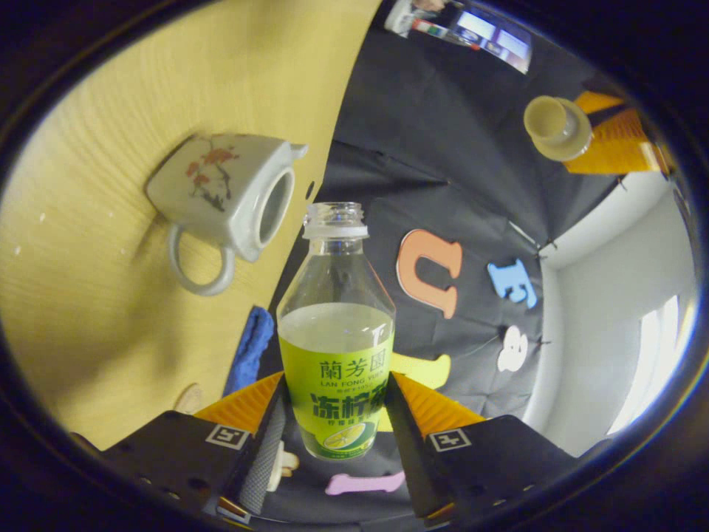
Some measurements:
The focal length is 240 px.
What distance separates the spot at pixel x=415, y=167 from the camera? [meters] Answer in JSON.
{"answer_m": 0.851}
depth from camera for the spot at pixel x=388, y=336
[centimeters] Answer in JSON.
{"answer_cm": 9.8}
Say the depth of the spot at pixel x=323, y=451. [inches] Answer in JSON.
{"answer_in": 4.2}
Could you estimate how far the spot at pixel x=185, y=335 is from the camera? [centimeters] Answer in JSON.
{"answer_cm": 17.1}
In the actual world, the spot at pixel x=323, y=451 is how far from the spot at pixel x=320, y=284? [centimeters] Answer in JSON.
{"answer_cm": 12.5}
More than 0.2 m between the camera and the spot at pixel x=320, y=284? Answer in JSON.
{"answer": false}
